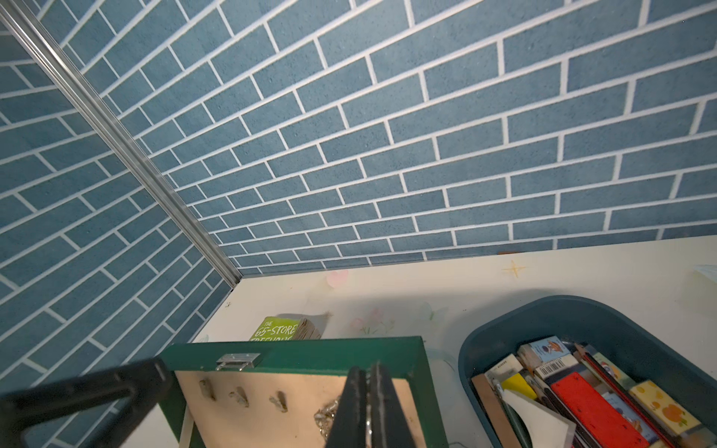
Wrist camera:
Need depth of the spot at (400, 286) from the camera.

About 46.5 cm from the camera.

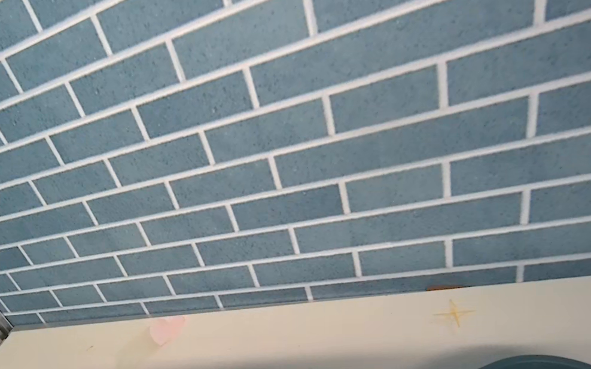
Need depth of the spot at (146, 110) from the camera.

About 41.9 cm from the camera.

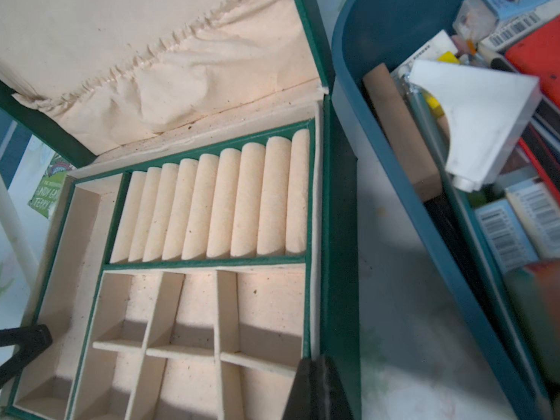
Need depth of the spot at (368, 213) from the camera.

About 15.8 cm from the camera.

